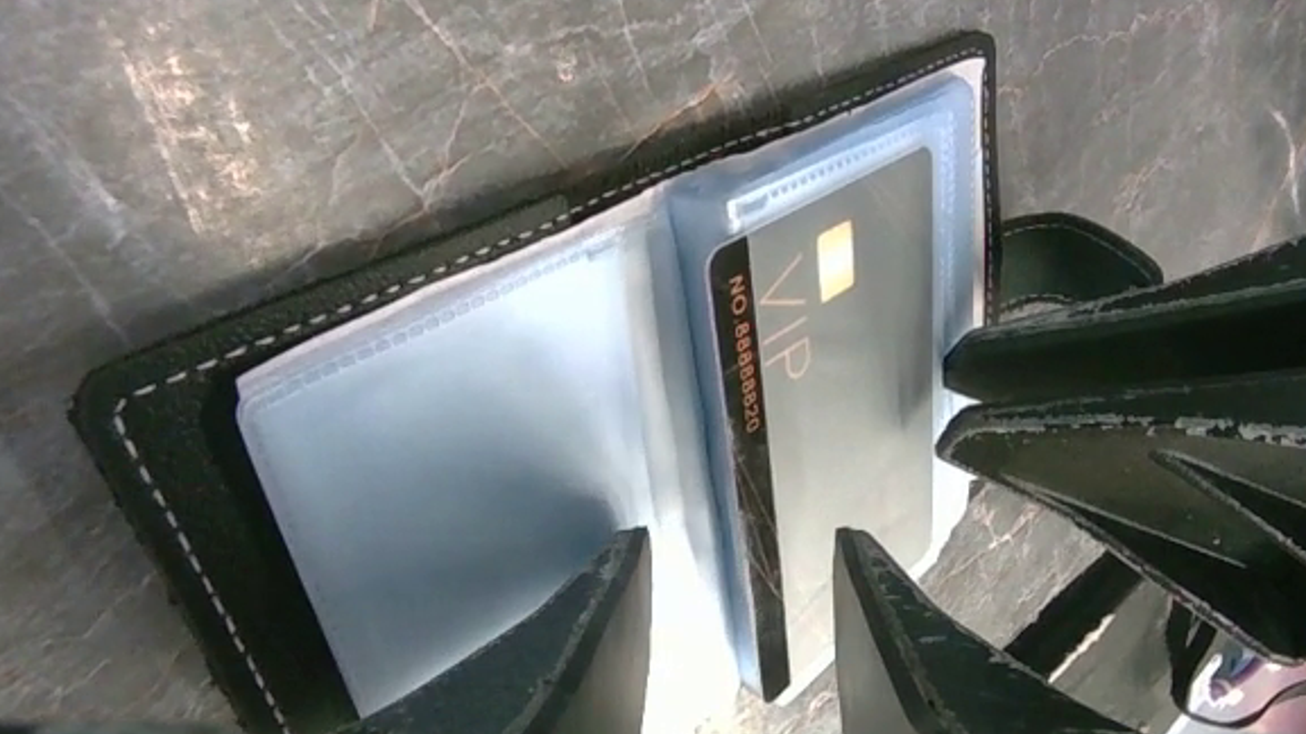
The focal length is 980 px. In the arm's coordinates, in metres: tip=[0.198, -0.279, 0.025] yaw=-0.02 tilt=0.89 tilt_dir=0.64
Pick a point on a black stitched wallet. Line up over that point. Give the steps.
Black stitched wallet: at (641, 359)
Going straight down, the gripper lands at: (703, 534)
Error right in the image ≈ -0.010 m
Error up in the image ≈ 0.031 m
Image right, in the arm's axes = (cos(yaw), sin(yaw)) = (cos(-0.02), sin(-0.02)) = (1.000, -0.020)
Image up, in the arm's axes = (-sin(yaw), cos(yaw)) = (0.020, 1.000)
Move = error right * image right + error up * image up = -0.010 * (1.000, -0.020) + 0.031 * (0.020, 1.000) = (-0.009, 0.031) m
New position = tip + move = (0.198, -0.279) + (-0.009, 0.031) = (0.189, -0.248) m
Distance to move = sqrt((-0.009)^2 + 0.031^2) = 0.032 m
Already lined up (within 0.02 m)? 0.032 >= 0.02, so no
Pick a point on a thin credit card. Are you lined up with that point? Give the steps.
Thin credit card: at (820, 282)
Going straight down, the gripper lands at: (703, 534)
Error right in the image ≈ 0.020 m
Error up in the image ≈ 0.037 m
Image right, in the arm's axes = (cos(yaw), sin(yaw)) = (cos(-0.02), sin(-0.02)) = (1.000, -0.020)
Image up, in the arm's axes = (-sin(yaw), cos(yaw)) = (0.020, 1.000)
Move = error right * image right + error up * image up = 0.020 * (1.000, -0.020) + 0.037 * (0.020, 1.000) = (0.021, 0.037) m
New position = tip + move = (0.198, -0.279) + (0.021, 0.037) = (0.219, -0.242) m
Distance to move = sqrt(0.021^2 + 0.037^2) = 0.043 m
Lined up (within 0.02 m)? 0.043 >= 0.02, so no
